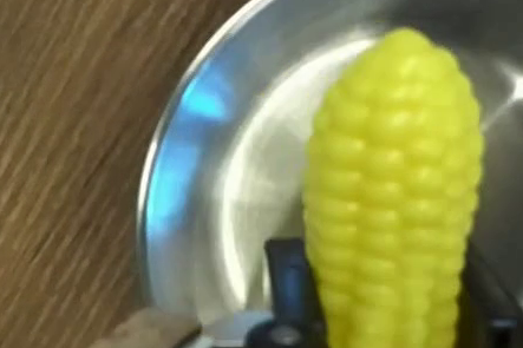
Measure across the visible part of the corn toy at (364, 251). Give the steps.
Actual size ≈ 2.9 cm
Edges: (305, 244), (466, 263)
Size in the image = √((466 - 305)² + (263 - 244)²) = 162 px
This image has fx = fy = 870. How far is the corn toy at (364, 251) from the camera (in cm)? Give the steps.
Depth = focal length × actual size / size in the image = 870 × 2.9 / 162 = 15.6 cm
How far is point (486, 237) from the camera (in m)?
0.243
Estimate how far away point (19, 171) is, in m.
0.223
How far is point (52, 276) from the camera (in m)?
0.230
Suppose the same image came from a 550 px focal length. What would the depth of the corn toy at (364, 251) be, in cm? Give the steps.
Depth = focal length × actual size / size in the image = 550 × 2.9 / 162 = 9.8 cm
